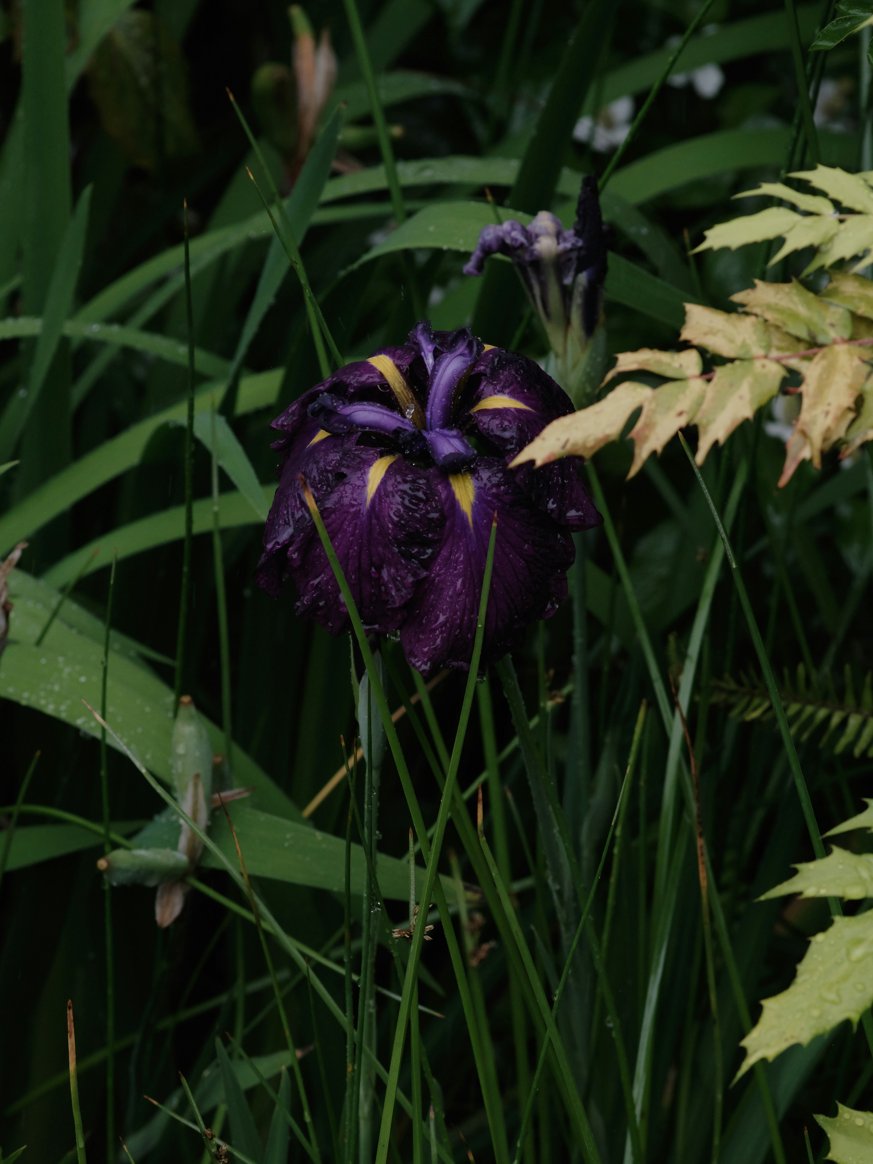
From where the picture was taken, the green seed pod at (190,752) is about 56.6 cm away.
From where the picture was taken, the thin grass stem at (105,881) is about 58.2 cm away.
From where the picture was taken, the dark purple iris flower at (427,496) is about 45.6 cm away.
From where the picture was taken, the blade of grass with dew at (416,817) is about 44.3 cm away.
